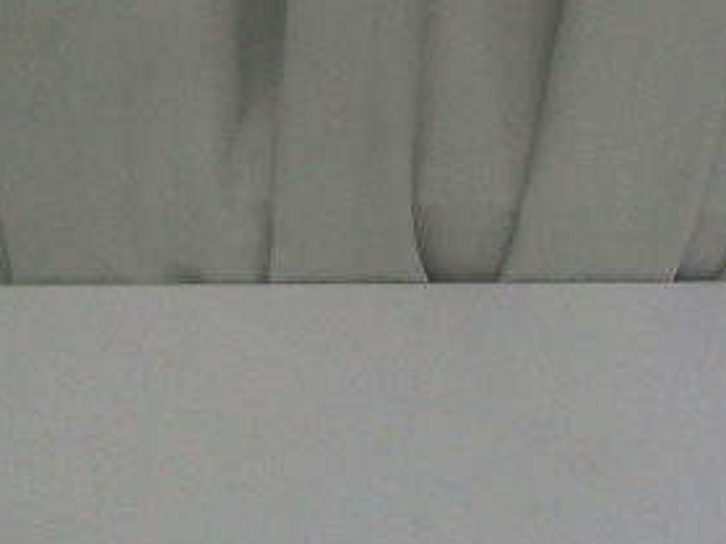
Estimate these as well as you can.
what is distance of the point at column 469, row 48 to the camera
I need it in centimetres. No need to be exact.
roughly 48 centimetres
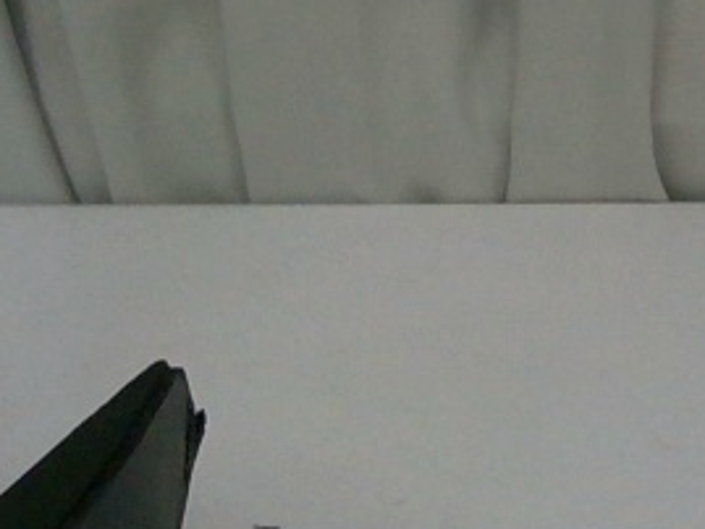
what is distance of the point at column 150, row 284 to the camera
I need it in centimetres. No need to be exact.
roughly 53 centimetres
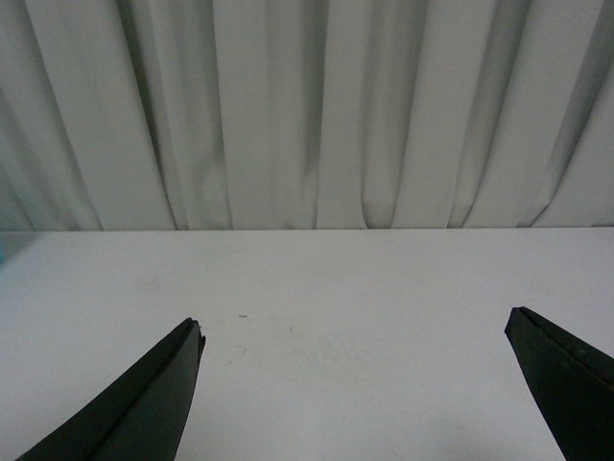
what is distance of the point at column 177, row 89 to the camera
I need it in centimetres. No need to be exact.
roughly 49 centimetres
